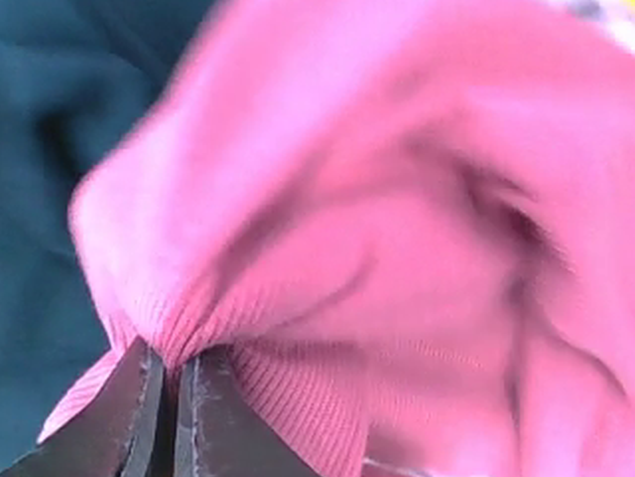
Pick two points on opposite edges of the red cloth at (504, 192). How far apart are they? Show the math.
Real size ≈ 12.7 cm
Edges: (439, 474), (548, 6)
Size in pixels = √((548 - 439)² + (474 - 6)²) = 481 px
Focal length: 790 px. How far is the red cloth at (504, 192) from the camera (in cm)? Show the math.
Depth = focal length · real size / size in pixels = 790 · 12.7 / 481 = 20.9 cm
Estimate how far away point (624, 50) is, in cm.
22.6
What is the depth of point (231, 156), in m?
0.147
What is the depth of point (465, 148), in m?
0.196
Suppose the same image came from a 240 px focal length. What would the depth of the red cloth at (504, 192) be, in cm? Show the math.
Depth = focal length · real size / size in pixels = 240 · 12.7 / 481 = 6.3 cm
